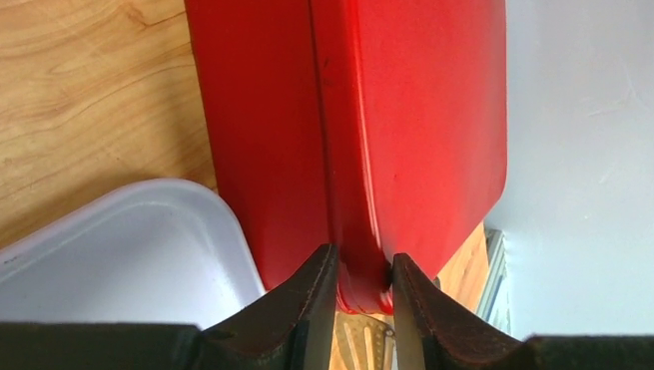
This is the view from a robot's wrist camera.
For the point at x=354, y=10 and the point at x=273, y=323, how much farther from the camera is the first?
4.5 centimetres.
Looking at this photo, what's the depth of the point at x=409, y=172?
16.0 centimetres.
Which is at less depth: the point at x=488, y=130 or the point at x=107, y=31?
The point at x=107, y=31.
The point at x=80, y=105 is how far from the camera?
13.1 centimetres.
Let me know the depth of the point at x=134, y=313.
14.7 centimetres.
